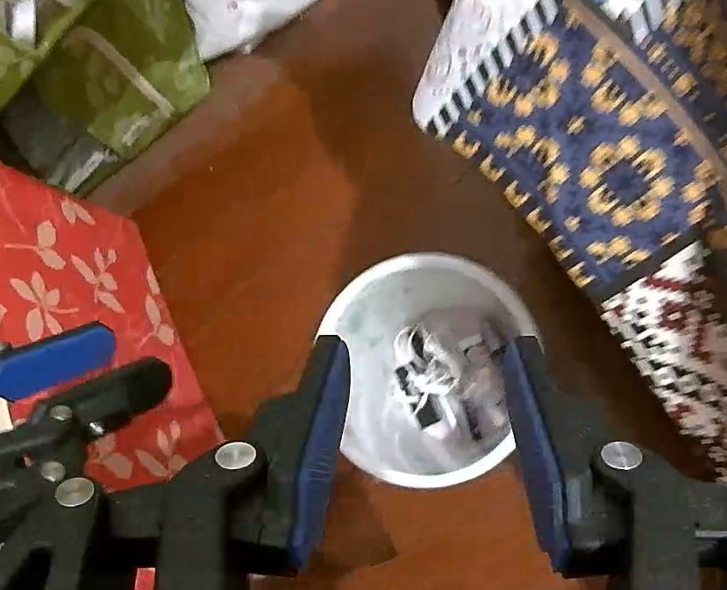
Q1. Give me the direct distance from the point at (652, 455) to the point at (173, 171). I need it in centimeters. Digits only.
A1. 82.3

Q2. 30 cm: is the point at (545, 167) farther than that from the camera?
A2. No.

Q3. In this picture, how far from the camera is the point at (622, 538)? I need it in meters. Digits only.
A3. 0.066

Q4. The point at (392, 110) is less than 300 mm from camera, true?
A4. No.

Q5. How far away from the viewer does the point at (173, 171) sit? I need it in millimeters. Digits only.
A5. 792

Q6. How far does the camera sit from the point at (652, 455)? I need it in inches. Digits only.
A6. 3.0

